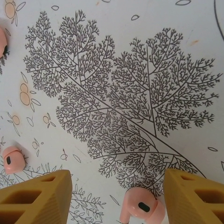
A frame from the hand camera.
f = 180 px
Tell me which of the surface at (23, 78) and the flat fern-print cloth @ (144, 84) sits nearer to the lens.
The flat fern-print cloth @ (144, 84).

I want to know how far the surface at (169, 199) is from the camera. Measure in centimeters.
8.5 centimeters.

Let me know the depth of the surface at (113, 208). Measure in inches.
4.8 inches.

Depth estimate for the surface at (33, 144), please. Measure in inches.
5.8 inches.

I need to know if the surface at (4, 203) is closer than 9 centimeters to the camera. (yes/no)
Yes.

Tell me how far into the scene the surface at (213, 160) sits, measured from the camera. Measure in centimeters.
8.3 centimeters.

